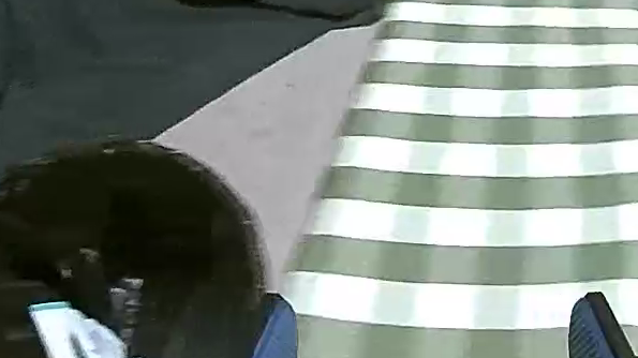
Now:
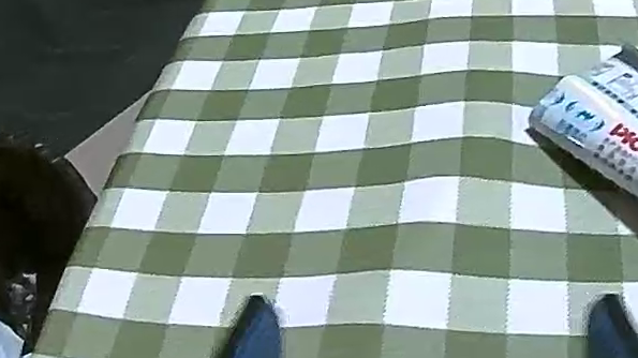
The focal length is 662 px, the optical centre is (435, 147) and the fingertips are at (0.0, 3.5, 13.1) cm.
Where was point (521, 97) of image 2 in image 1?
out of view
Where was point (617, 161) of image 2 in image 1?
out of view
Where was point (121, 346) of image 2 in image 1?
[367, 348]
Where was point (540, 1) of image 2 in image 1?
out of view
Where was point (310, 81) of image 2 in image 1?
[510, 112]
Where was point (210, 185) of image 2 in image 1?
[434, 201]
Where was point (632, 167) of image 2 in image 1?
out of view
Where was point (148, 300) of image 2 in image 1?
[393, 305]
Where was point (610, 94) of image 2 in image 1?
out of view
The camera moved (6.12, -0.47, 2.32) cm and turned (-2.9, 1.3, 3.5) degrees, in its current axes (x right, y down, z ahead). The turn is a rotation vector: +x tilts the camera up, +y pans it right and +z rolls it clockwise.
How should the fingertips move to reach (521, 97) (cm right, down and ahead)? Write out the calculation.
Same point in image 1: out of view, so can't triangulate
Depth by eye: about 19.5 cm
Right of the camera = (x - centre x) * depth / focal length = (521 - 435) * 19.5 / 662 = 2.5 cm
Down from the camera = (y - centre y) * depth / focal length = (97 - 147) * 19.5 / 662 = -1.5 cm
From the fingertips = (right, down, depth) - fingertips = (2.5, -1.5, 19.5) - (0.0, 3.5, 13.1) = (2.5, -5.0, 6.4) cm
Would the fingertips close on that exact spot? no
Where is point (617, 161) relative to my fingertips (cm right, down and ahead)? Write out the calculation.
Same point in image 1: out of view, so can't triangulate
Depth by eye: about 16.5 cm
Right of the camera: about 4.7 cm
Down from the camera: about 0.4 cm
From the fingertips = (right, down, depth) - fingertips = (4.7, 0.4, 16.5) - (0.0, 3.5, 13.1) = (4.7, -3.1, 3.4) cm
Would the fingertips close on that exact spot? no
